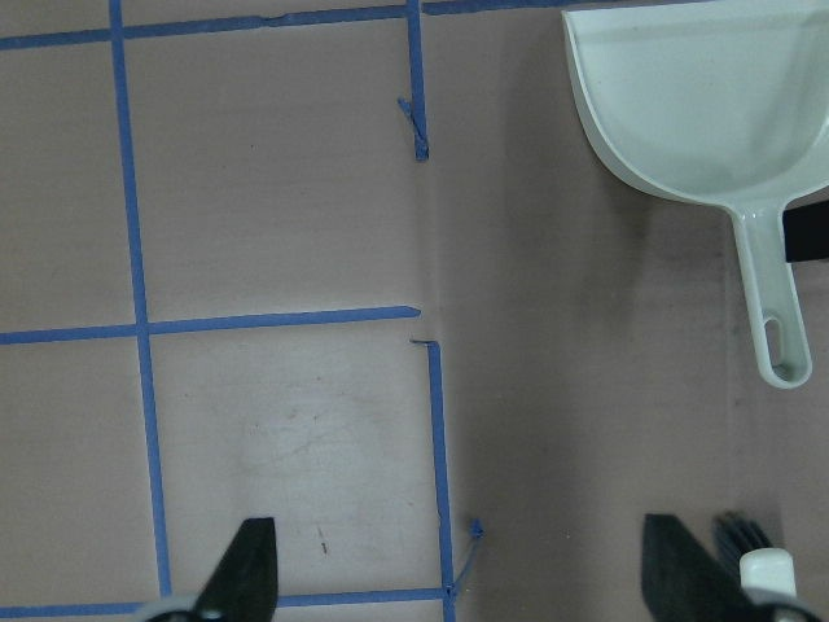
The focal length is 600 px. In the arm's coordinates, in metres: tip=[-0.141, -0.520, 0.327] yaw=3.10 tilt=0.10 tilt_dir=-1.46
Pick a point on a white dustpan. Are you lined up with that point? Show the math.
White dustpan: pixel (704, 96)
Where the gripper would land: (443, 378)
Error right in the image ~ 0.212 m
Error up in the image ~ 0.223 m
Image right, in the arm's axes = (cos(yaw), sin(yaw)) = (cos(3.10), sin(3.10)) = (-0.999, 0.042)
Image up, in the arm's axes = (-sin(yaw), cos(yaw)) = (-0.042, -0.999)
Move = error right * image right + error up * image up = 0.212 * (-0.999, 0.042) + 0.223 * (-0.042, -0.999) = (-0.221, -0.214) m
New position = tip + move = (-0.141, -0.520) + (-0.221, -0.214) = (-0.362, -0.734) m
Length of the move = sqrt((-0.221)**2 + (-0.214)**2) = 0.308 m
Lined up (within 0.02 m)? 0.308 >= 0.02, so no
